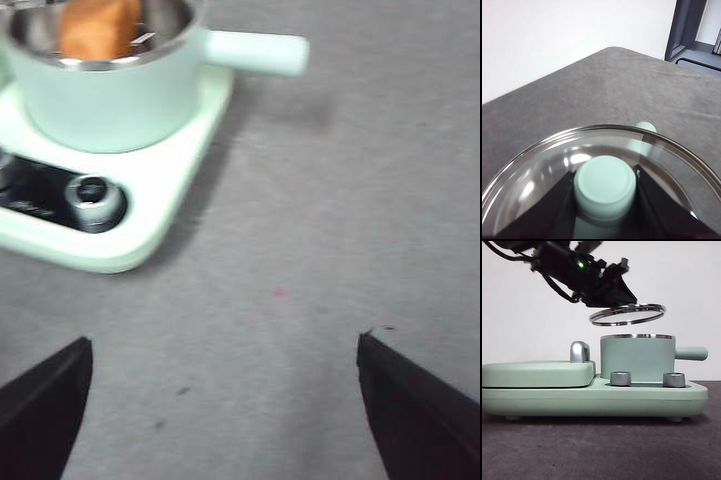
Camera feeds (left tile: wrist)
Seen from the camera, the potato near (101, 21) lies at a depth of 368mm.
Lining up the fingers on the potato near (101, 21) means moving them 90mm left and 85mm up.
